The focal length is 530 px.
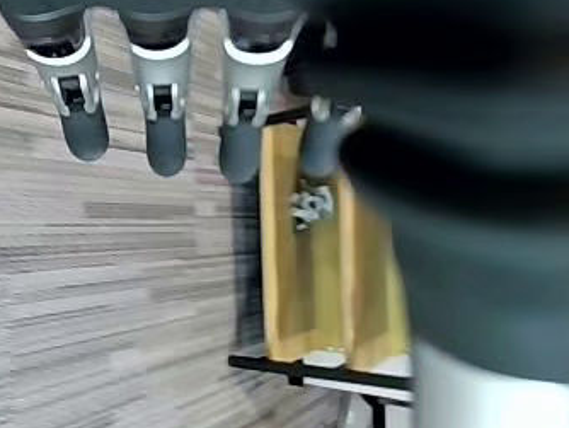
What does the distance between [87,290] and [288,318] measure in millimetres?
454

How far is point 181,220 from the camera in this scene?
0.967 meters

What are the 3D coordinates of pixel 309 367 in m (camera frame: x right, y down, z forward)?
(0.049, 0.304, 1.027)

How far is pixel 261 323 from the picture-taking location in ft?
3.844

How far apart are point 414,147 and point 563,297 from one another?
0.088 feet

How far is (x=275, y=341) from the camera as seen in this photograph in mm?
1082

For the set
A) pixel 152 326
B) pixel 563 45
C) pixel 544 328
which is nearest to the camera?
pixel 563 45

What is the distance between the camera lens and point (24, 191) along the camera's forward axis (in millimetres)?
711

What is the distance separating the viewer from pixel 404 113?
6.3cm

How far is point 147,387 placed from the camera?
876 millimetres

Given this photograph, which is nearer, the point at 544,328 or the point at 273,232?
the point at 544,328

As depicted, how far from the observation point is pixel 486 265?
2.77 inches

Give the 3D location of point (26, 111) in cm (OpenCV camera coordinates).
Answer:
(-35.7, -14.1, 72.0)

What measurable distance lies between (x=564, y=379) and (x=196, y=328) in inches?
37.37

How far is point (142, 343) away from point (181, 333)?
0.095 metres

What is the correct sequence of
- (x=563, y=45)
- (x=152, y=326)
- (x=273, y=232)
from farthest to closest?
(x=273, y=232) → (x=152, y=326) → (x=563, y=45)

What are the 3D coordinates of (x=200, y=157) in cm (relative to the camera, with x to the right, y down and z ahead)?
(-16.3, -10.6, 102.1)

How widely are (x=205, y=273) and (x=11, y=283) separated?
0.392 meters

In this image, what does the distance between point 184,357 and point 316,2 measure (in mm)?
957

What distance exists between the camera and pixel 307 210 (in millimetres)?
1153

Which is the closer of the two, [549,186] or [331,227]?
[549,186]

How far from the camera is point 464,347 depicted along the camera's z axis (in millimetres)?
85
